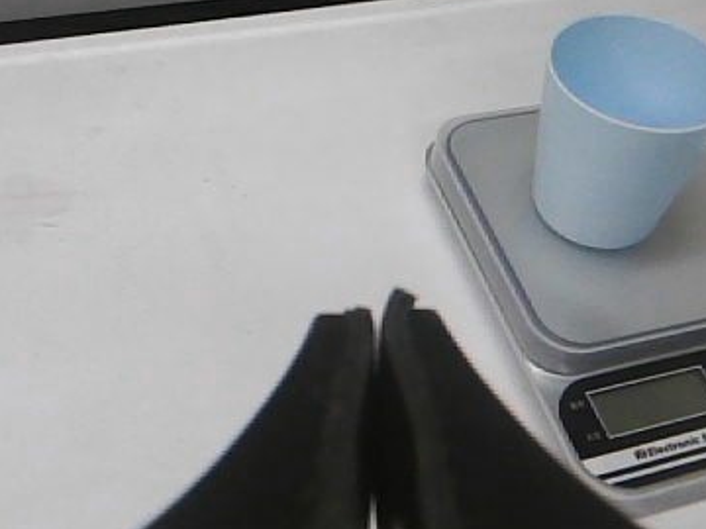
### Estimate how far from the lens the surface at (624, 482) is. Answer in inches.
The depth is 14.6 in.

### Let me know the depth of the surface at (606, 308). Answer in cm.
Looks like 40.4 cm.

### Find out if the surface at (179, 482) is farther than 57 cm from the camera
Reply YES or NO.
NO

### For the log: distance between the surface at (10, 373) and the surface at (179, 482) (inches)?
~3.4 in

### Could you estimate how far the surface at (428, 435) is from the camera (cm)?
About 8.8 cm.

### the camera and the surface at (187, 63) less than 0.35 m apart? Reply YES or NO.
NO

